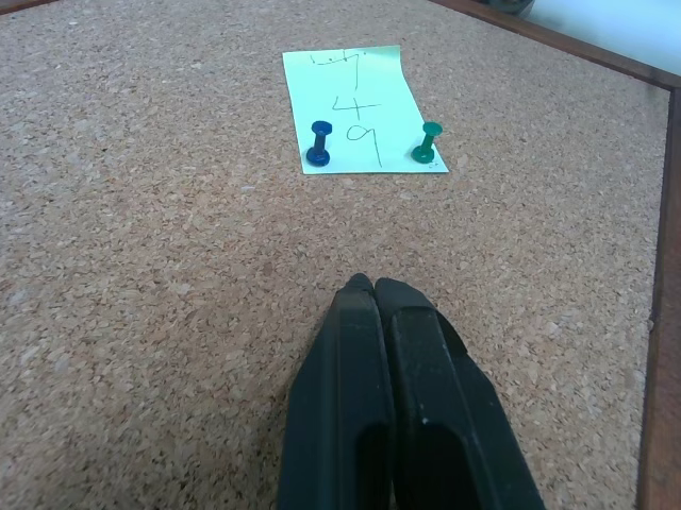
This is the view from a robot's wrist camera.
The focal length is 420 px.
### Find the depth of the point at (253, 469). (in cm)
8.1 cm

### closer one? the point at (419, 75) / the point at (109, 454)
the point at (109, 454)

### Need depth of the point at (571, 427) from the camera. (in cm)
9.5 cm

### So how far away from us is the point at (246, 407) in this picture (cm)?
8.8 cm

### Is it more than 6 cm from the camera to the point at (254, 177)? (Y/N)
Y

